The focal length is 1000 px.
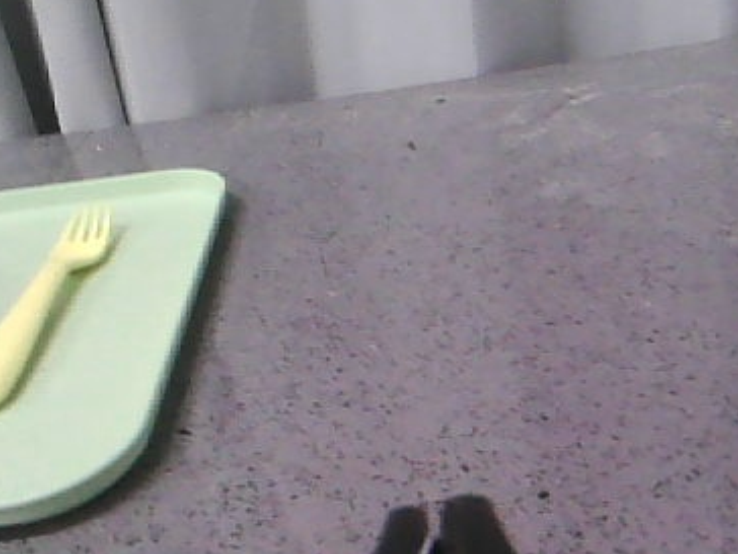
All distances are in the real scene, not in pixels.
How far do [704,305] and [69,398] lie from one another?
22.9cm

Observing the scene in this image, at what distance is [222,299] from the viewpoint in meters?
0.42

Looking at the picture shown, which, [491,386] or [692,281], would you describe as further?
[692,281]

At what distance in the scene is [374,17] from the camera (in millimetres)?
638

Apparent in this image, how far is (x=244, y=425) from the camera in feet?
1.09

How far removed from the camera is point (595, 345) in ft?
1.12

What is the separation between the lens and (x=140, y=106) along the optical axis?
661mm

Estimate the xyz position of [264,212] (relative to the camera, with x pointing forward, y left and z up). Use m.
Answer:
(0.495, 0.051, 0.032)

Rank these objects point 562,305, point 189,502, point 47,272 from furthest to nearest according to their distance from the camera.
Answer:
point 47,272 > point 562,305 > point 189,502

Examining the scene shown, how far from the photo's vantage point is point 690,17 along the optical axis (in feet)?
2.07

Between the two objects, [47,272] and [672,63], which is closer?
[47,272]

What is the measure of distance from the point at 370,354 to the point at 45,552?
0.412 ft

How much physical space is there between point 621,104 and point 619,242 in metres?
0.17

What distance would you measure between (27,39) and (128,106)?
74 millimetres

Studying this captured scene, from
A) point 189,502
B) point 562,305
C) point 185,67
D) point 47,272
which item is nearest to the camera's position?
point 189,502

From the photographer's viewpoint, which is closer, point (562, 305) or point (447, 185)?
point (562, 305)

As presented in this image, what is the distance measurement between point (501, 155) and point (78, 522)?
0.971 ft

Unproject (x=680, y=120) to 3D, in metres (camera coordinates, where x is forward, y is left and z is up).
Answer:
(0.519, -0.164, 0.082)

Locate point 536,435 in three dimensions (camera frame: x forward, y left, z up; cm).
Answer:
(30.1, -5.1, -4.8)

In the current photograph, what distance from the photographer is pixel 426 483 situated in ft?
0.95

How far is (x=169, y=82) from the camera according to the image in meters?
0.66

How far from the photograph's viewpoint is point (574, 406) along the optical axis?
0.31m

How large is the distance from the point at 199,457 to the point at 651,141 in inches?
11.61
